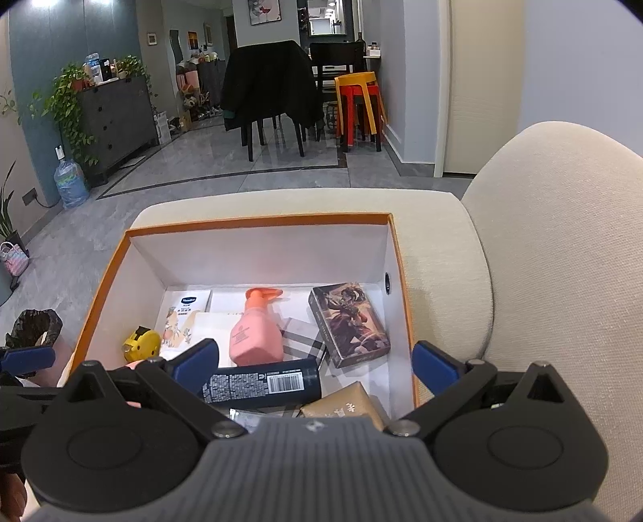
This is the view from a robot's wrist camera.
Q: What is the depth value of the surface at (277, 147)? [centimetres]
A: Looks like 226 centimeters.
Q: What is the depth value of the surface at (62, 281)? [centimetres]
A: It's roughly 117 centimeters from the lens.
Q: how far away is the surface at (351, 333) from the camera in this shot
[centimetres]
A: Roughly 28 centimeters from the viewpoint.
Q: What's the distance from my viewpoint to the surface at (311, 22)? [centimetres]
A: Around 347 centimeters.
